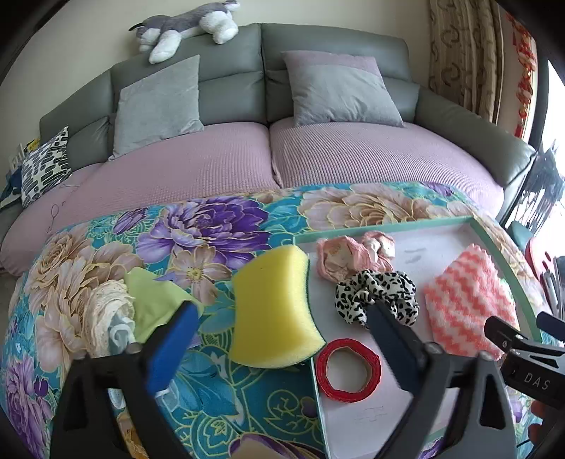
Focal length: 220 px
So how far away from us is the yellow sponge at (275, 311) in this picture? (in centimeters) 15.0 centimeters from the camera.
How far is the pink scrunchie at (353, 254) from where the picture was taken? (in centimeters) It's 19.7 centimeters away.
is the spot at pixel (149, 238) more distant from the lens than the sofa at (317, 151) no
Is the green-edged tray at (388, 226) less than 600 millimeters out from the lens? yes
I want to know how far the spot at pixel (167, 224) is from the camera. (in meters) About 0.301 meters from the camera.
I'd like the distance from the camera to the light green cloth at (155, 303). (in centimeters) 18.7 centimeters.
